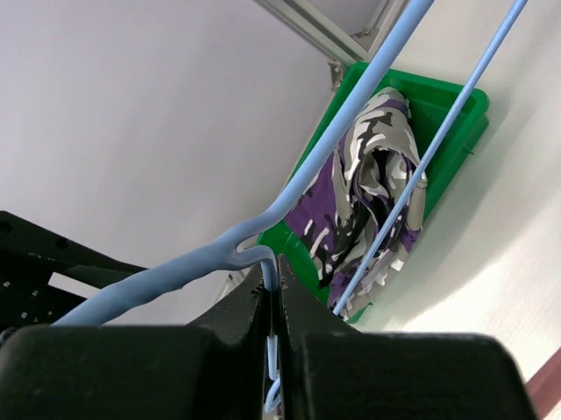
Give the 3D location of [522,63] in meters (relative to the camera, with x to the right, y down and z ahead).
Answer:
(0.308, -0.190, 0.430)

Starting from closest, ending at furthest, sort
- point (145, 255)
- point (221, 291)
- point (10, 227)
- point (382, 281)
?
point (10, 227)
point (382, 281)
point (145, 255)
point (221, 291)

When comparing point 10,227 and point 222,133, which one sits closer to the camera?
point 10,227

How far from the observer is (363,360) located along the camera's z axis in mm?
32

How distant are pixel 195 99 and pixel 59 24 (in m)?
0.199

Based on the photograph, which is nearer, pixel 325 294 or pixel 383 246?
pixel 383 246

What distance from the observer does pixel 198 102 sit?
56.6 cm

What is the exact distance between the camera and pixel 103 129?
52.0 centimetres

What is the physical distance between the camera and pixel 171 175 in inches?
23.92

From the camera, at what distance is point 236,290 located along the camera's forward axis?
0.334 ft

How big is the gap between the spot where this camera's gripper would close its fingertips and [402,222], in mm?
276

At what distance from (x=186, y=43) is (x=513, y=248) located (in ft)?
1.710

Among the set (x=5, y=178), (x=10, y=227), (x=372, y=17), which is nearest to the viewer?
(x=10, y=227)

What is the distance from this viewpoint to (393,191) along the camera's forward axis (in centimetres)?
39.7

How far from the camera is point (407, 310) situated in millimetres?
470

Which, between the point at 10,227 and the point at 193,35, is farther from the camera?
the point at 193,35

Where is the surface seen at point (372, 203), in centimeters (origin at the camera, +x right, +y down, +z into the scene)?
(10.4, -1.1, 39.1)

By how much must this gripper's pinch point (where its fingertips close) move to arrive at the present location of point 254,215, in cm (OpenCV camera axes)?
(-5.2, -1.4, 59.1)

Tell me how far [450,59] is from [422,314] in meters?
0.374

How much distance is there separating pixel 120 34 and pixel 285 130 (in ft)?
1.039

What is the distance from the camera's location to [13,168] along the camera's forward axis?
1.612 feet

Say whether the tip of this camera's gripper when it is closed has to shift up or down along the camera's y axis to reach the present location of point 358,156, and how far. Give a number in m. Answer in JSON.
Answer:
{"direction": "up", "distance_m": 0.078}

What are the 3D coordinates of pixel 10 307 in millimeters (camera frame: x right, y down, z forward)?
(-168, 59, 211)

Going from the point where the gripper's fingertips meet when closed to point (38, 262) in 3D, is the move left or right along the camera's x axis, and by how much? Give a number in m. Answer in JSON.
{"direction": "left", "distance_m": 0.151}

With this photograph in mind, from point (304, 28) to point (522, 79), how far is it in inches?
11.75

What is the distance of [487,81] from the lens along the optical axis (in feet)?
1.503

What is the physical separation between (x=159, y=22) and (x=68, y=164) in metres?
0.252
